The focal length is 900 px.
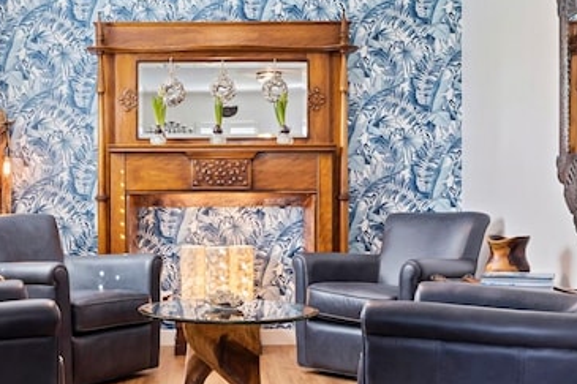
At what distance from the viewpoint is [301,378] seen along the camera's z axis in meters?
5.01

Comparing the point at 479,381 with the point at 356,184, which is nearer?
the point at 479,381

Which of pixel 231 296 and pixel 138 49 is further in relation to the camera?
pixel 138 49

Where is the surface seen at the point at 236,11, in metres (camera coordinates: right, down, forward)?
(-0.36, -1.22, 6.08)

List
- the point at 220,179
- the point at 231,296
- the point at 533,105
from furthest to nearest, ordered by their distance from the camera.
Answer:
the point at 220,179
the point at 533,105
the point at 231,296

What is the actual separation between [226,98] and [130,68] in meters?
0.68

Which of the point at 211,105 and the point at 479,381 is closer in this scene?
the point at 479,381

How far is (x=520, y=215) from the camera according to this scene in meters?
5.09

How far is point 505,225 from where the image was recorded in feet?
17.6

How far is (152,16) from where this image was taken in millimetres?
6037

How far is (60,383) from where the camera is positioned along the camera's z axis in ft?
10.1

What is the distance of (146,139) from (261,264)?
116cm

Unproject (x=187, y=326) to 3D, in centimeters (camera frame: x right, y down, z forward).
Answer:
(-42, 56, 372)

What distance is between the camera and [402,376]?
274 cm

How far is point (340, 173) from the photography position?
19.8 feet

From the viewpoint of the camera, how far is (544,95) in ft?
15.5

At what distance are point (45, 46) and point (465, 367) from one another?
4227 mm

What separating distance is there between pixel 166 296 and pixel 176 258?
569 millimetres

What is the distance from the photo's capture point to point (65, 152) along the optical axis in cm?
602

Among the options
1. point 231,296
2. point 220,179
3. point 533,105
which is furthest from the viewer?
point 220,179

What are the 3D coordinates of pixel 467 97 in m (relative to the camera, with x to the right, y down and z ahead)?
(1.19, -0.63, 6.11)

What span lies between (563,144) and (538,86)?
550 mm

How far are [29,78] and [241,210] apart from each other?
1709 millimetres
